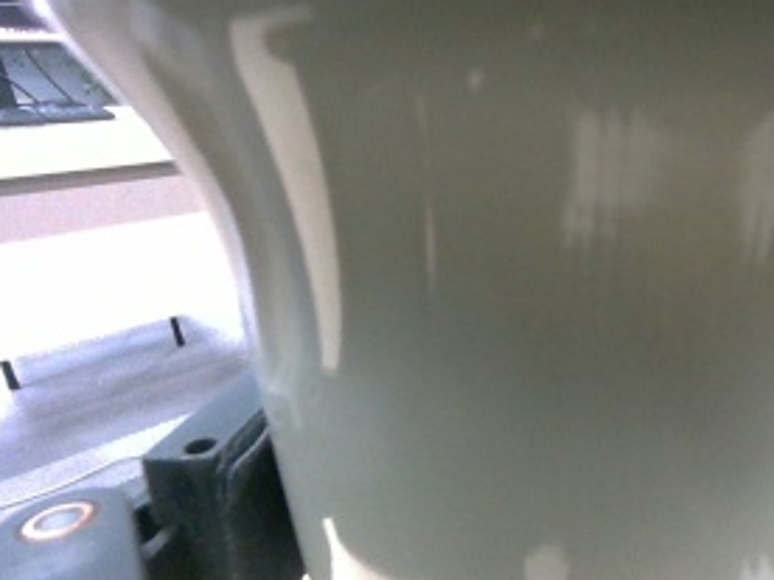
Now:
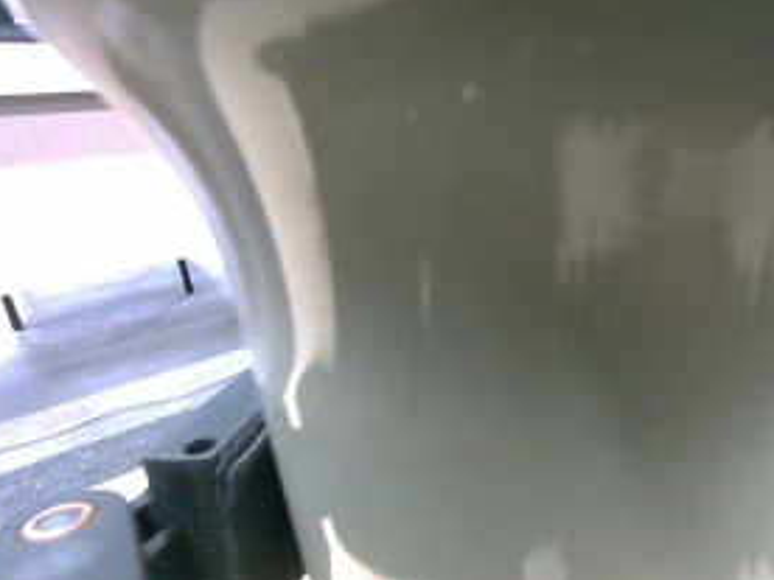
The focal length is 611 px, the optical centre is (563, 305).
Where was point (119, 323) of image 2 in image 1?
[113, 378]
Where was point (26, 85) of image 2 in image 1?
[37, 166]
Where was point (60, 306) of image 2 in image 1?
[54, 364]
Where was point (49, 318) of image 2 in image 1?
[43, 376]
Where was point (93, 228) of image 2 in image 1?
[96, 292]
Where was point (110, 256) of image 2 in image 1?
[111, 317]
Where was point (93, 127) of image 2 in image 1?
[97, 200]
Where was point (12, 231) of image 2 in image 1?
[21, 298]
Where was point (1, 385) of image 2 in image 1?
[1, 444]
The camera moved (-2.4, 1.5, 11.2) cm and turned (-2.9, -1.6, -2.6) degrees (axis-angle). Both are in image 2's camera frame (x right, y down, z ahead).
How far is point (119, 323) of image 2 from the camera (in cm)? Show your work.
Same point in image 1: (113, 378)
Lens distortion: small
With the camera's turn undone = (113, 378) rotated by (2.9, 1.6, 2.6) degrees = (138, 326)
Disparity in x = 138 - 119 = 19 px
Pixels from centre = 138 - 563 = -425 px
Depth = (focal length · move right - pixels from centre · move ahead) / disparity = (611 · (-2.4) - (-425) · 11.2) / 19 = (-1466.4 - (-4760)) / 19 = 3293.6 / 19 = 173.3 cm
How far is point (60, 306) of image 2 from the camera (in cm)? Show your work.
Same point in image 1: (54, 364)
Lens distortion: small
With the camera's turn undone = (54, 364) rotated by (2.9, 1.6, 2.6) degrees = (82, 310)
Disparity in x = 82 - 60 = 22 px
Pixels from centre = 82 - 563 = -481 px
Depth = (focal length · move right - pixels from centre · move ahead) / disparity = (611 · (-2.4) - (-481) · 11.2) / 22 = (-1466.4 - (-5387.2)) / 22 = 3920.8 / 22 = 178.2 cm
